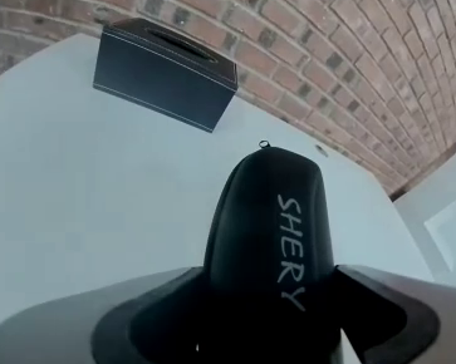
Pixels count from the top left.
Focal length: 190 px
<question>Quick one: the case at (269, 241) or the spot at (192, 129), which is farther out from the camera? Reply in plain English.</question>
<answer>When the spot at (192, 129) and the case at (269, 241) are compared by camera distance, the farther is the spot at (192, 129).</answer>
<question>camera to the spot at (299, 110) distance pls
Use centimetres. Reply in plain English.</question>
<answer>The z-distance from the camera to the spot at (299, 110) is 53.1 centimetres.</answer>
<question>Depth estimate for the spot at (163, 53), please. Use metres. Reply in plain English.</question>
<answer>The range from the camera to the spot at (163, 53) is 0.217 metres.</answer>
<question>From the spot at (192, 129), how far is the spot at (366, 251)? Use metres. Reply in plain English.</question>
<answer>As the crow flies, the spot at (192, 129) to the spot at (366, 251) is 0.409 metres.</answer>
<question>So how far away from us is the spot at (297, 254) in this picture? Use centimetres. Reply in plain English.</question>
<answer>The camera sees the spot at (297, 254) at a depth of 9.3 centimetres.</answer>
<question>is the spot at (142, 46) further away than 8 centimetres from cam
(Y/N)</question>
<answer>Y</answer>
